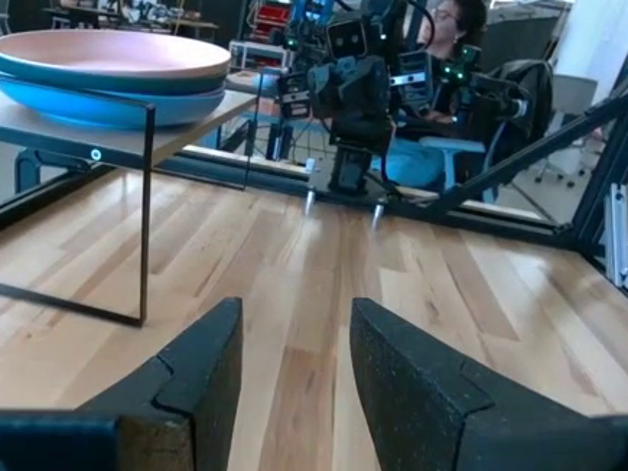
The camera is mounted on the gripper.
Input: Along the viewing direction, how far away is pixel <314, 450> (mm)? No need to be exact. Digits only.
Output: 296
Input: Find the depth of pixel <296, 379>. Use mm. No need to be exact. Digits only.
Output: 353
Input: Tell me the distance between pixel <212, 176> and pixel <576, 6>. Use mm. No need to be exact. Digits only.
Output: 4574
